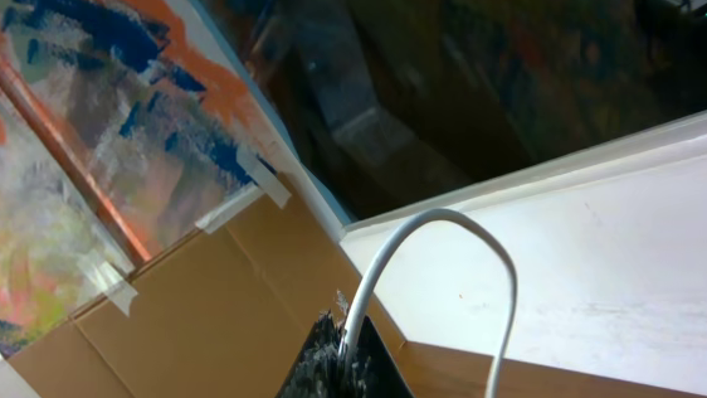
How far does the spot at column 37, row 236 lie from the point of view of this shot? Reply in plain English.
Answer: The depth of the spot at column 37, row 236 is 84 cm.
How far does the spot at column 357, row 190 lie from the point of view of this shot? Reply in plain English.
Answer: The depth of the spot at column 357, row 190 is 112 cm.
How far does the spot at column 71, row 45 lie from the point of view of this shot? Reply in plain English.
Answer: The depth of the spot at column 71, row 45 is 95 cm.
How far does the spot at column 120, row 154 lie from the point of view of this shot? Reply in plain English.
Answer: The depth of the spot at column 120, row 154 is 95 cm.
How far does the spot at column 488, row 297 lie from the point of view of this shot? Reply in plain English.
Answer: The depth of the spot at column 488, row 297 is 81 cm.
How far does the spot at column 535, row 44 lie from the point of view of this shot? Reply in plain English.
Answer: The depth of the spot at column 535, row 44 is 168 cm.
